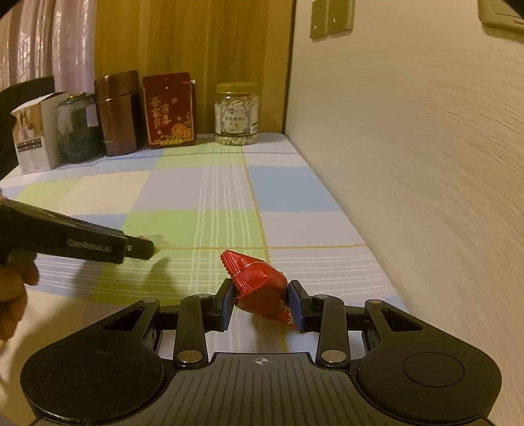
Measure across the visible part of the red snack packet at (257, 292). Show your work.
True size ≈ 3.0 cm
Opposite edges: (250, 312), (268, 264)
Size in pixels = √((268 − 250)² + (312 − 264)²) = 51 px
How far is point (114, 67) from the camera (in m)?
0.435
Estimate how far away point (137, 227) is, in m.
0.274
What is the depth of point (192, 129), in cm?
49.4
